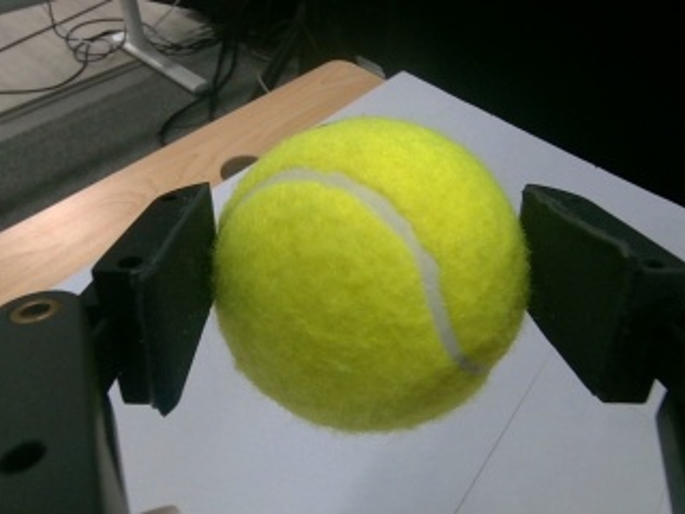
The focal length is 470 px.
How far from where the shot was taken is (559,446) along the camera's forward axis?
294 millimetres

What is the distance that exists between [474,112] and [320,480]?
436mm

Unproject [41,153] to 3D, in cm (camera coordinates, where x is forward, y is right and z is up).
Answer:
(142.3, -93.7, 32.4)

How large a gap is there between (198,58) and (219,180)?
1671 millimetres

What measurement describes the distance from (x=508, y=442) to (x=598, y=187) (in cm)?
30.2

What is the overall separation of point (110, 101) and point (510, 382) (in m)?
1.741

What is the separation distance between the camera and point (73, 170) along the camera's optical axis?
1.386 m

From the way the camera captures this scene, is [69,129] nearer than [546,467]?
No

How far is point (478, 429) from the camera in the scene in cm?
29.5

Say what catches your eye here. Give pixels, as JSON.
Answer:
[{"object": "tennis ball", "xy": [369, 275]}]

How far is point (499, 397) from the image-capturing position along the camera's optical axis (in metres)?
0.312

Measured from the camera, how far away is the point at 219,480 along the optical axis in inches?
10.17

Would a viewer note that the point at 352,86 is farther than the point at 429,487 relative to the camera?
Yes

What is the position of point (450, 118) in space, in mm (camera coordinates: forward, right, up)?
(527, 122, 156)

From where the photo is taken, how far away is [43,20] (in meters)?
1.961

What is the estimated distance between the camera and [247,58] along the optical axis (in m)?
1.911

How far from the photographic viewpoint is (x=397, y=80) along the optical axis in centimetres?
56.6

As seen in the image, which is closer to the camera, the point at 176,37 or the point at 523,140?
the point at 523,140
